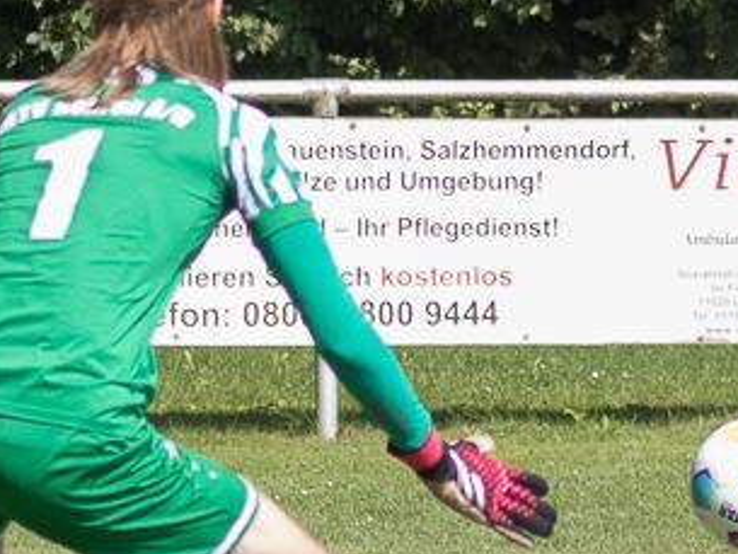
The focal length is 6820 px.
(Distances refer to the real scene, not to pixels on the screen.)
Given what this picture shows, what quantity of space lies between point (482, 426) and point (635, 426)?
2.57ft

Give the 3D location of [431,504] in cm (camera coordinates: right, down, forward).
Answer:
(26, 95, 2838)

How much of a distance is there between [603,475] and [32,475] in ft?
63.6

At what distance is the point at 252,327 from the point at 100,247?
2164 cm

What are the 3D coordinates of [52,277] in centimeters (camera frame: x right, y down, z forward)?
(-53, 0, 1137)

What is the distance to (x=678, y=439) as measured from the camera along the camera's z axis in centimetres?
3380

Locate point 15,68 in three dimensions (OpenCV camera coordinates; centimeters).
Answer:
(-254, -149, 4914)

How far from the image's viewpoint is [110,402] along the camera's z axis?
11.3 m

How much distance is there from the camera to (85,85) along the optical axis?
11.6 m

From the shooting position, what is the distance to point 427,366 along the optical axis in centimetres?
3692

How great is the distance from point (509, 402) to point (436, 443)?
23955 mm

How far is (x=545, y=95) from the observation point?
34312 millimetres

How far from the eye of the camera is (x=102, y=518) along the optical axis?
1135cm

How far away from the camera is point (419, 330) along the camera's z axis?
33105 mm

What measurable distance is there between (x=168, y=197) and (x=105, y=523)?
0.56 m

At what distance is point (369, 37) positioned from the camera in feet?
164

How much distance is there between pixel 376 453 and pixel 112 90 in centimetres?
2106

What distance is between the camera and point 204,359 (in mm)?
36865
